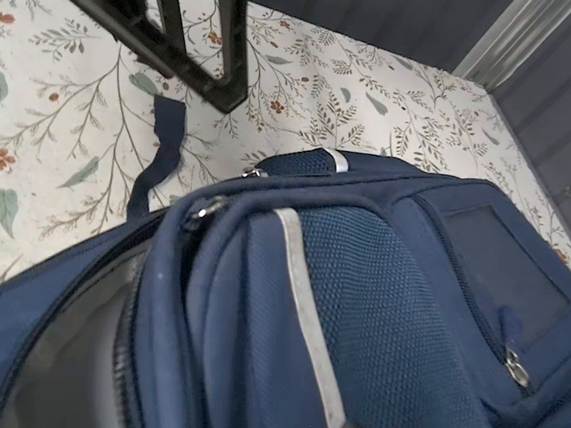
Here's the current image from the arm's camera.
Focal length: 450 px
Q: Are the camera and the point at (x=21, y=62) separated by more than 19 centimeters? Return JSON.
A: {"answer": true}
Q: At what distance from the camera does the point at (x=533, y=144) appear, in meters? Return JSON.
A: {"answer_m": 0.615}
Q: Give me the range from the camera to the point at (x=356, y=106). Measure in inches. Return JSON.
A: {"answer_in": 18.4}
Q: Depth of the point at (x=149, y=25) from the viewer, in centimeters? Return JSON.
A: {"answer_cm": 15.7}
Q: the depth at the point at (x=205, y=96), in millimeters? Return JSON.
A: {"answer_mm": 193}
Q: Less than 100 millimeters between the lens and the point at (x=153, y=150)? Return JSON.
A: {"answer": false}
